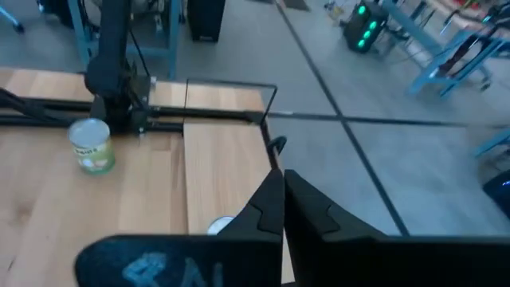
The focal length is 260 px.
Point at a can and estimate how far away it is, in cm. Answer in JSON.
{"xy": [89, 130], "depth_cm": 48.7}
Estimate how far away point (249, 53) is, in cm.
274.7
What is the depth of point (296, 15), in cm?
379.4
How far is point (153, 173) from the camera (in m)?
0.58
